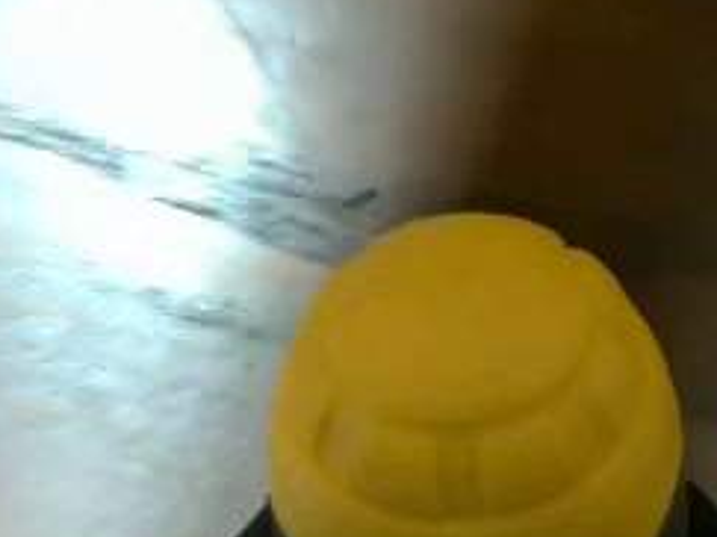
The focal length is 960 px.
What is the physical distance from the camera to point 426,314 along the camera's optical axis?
0.249 ft

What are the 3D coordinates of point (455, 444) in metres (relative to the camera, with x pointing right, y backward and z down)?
(0.007, -0.072, 0.013)

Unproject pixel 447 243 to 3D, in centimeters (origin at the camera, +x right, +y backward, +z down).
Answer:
(0.8, -7.9, -0.2)

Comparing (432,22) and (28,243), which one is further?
(28,243)

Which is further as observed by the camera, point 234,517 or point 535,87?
point 234,517

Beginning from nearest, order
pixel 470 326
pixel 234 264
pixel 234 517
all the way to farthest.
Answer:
pixel 470 326 < pixel 234 264 < pixel 234 517

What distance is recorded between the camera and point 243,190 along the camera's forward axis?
9.1 cm

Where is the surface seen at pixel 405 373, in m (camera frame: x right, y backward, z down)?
(0.004, -0.074, 0.008)

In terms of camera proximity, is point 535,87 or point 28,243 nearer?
point 535,87

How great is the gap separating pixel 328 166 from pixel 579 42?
2.6cm

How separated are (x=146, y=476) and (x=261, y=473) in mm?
14

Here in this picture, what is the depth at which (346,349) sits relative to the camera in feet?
0.250

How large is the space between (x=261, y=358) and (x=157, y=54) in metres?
0.036

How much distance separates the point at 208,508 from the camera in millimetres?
123

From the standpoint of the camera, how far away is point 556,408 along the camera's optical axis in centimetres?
7.2

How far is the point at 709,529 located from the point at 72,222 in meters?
0.065

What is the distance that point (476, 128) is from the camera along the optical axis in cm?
8.3

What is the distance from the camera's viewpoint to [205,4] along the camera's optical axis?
80 millimetres

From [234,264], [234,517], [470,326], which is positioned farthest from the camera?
[234,517]

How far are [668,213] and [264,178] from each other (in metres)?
0.037

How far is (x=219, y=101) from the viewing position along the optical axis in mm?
85

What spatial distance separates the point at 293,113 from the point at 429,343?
0.081 feet

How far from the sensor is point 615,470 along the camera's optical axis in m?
0.072
